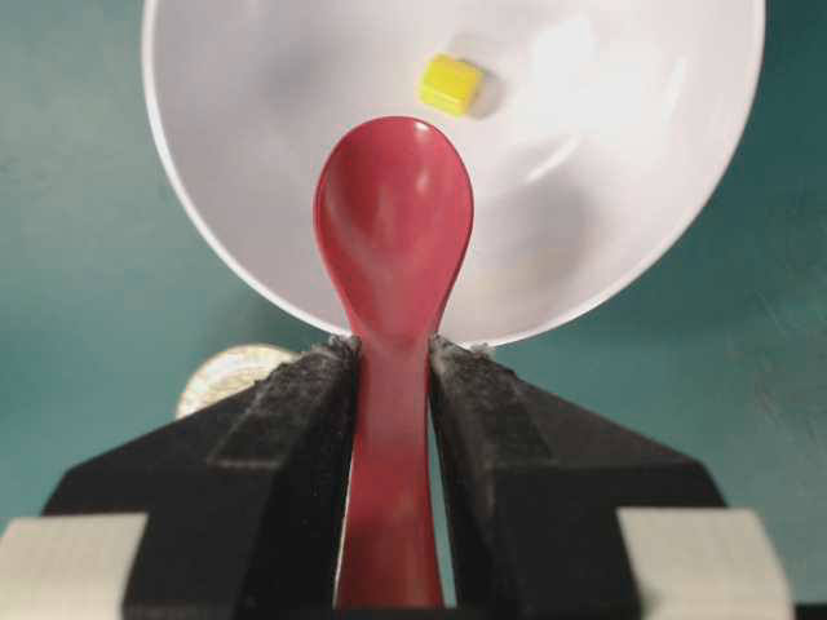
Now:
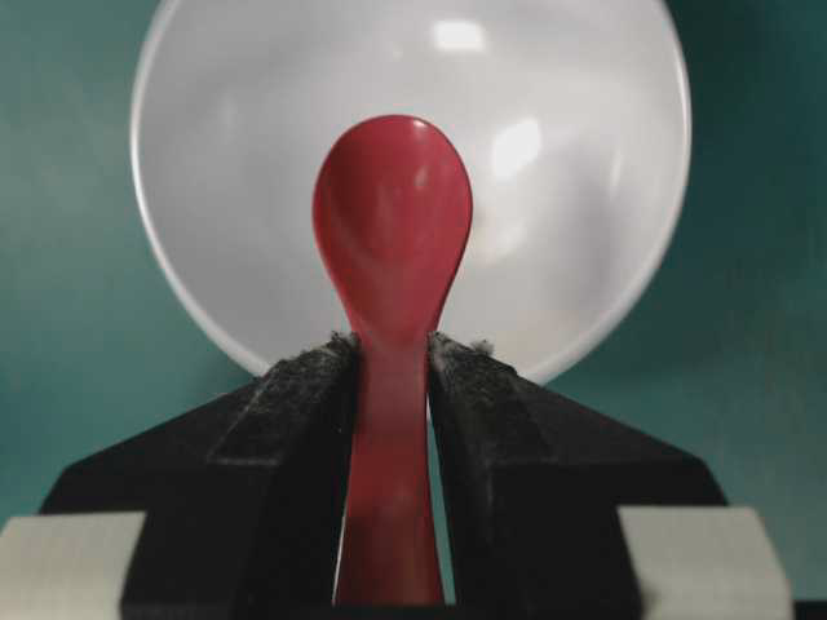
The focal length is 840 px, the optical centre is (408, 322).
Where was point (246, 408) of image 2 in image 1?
on the gripper
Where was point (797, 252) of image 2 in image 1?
out of view
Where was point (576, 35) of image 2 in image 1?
out of view
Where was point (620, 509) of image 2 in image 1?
on the gripper
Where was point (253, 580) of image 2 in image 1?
on the gripper
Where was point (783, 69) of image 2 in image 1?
out of view
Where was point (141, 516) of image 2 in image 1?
on the gripper
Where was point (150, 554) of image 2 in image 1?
on the gripper
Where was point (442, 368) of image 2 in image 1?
on the gripper
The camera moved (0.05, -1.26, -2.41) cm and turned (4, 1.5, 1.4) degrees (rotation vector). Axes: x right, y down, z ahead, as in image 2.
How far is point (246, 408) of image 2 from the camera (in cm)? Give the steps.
Match in image 1: it moves with the camera, so can't triangulate
Depth ≈ 10.6 cm
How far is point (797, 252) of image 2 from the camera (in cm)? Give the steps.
Match in image 1: out of view, so can't triangulate
Depth ≈ 27.3 cm
